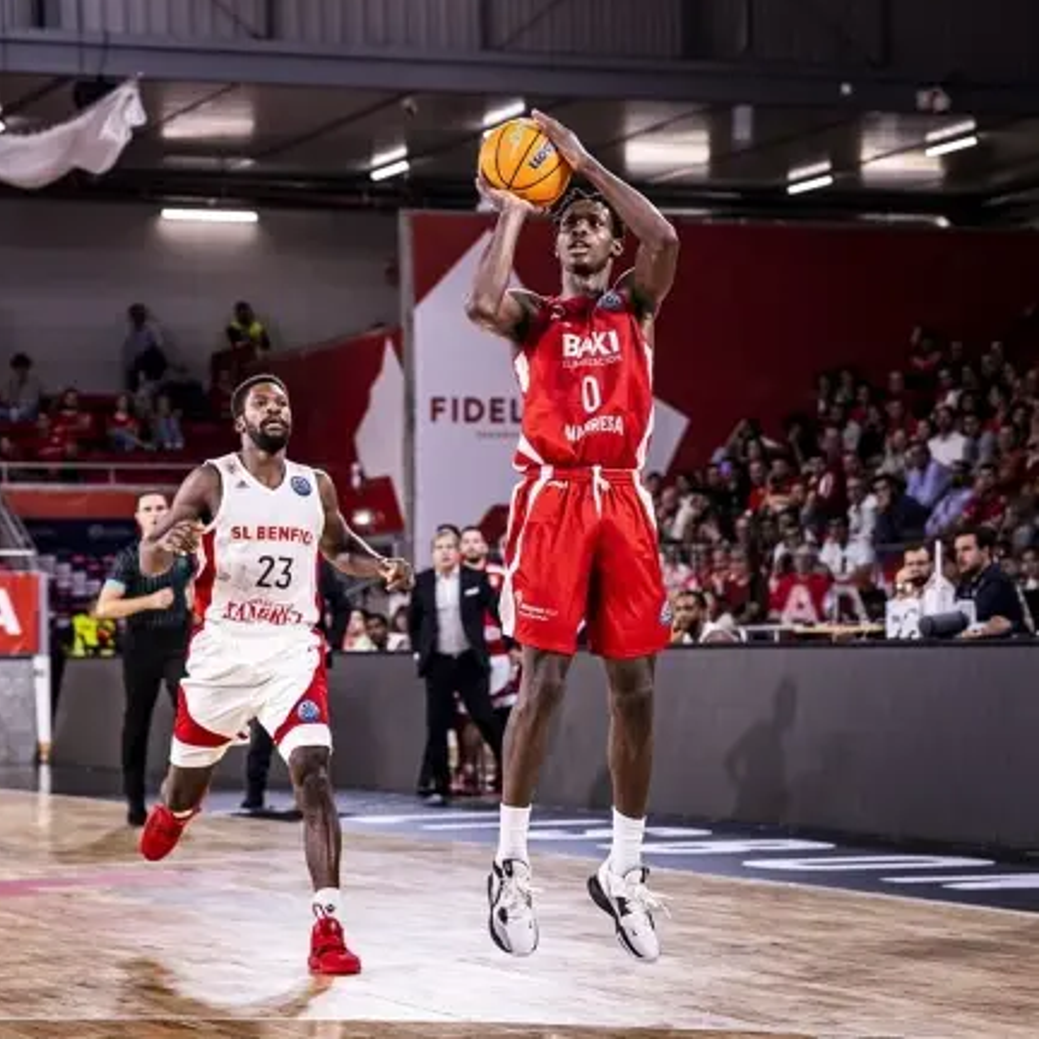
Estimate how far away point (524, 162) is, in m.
7.76
